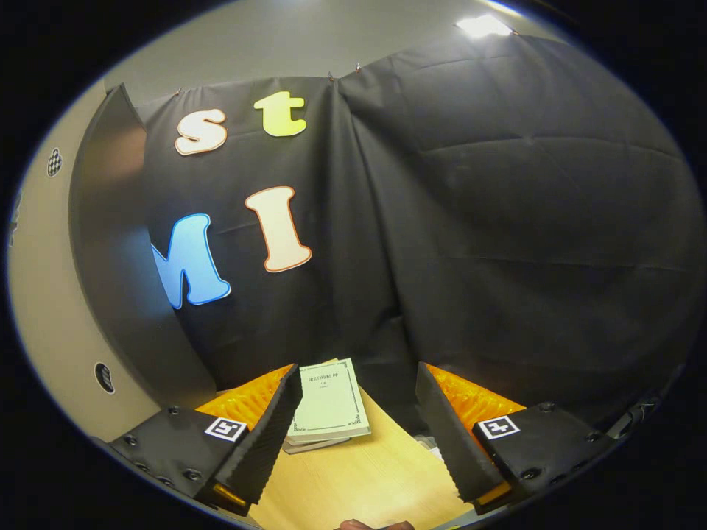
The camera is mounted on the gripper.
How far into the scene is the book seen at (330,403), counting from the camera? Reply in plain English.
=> 42.2 centimetres, roughly.
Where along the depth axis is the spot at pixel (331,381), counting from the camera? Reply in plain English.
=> Its depth is about 48.5 centimetres.
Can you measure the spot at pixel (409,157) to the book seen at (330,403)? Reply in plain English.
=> 80.2 centimetres or so.
